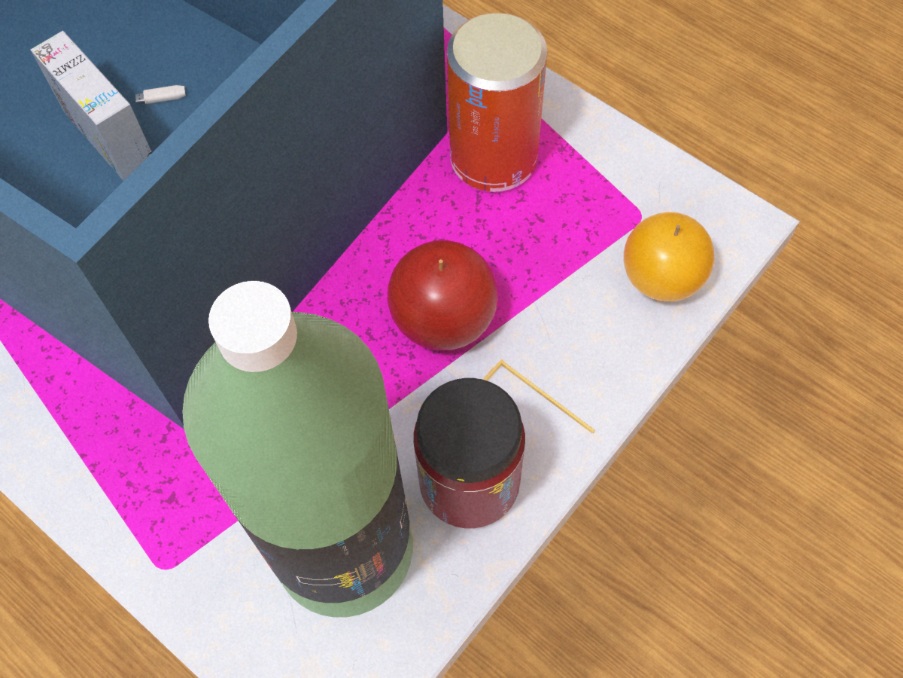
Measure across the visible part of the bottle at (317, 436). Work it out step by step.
Actual size ≈ 8.5 cm
Opposite edges: (225, 500), (385, 391)
Apparent size = √((385 - 225)² + (500 - 391)²) = 194 px
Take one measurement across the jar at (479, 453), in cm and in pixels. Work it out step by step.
Actual size ≈ 6.2 cm
Opposite edges: (415, 453), (523, 453)
Apparent size = 523 - 415 = 108 px
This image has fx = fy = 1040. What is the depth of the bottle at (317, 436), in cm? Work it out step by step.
Distance = focal length × actual size / apparent size = 1040 × 8.5 / 194 = 45.6 cm
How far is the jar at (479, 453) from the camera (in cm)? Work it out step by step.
Distance = focal length × actual size / apparent size = 1040 × 6.2 / 108 = 59.7 cm
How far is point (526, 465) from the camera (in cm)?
68.3
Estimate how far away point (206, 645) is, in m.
0.635
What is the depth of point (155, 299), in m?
0.577
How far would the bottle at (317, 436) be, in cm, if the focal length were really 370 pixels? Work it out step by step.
Distance = focal length × actual size / apparent size = 370 × 8.5 / 194 = 16.2 cm
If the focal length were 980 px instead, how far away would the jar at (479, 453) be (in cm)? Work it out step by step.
Distance = focal length × actual size / apparent size = 980 × 6.2 / 108 = 56.3 cm
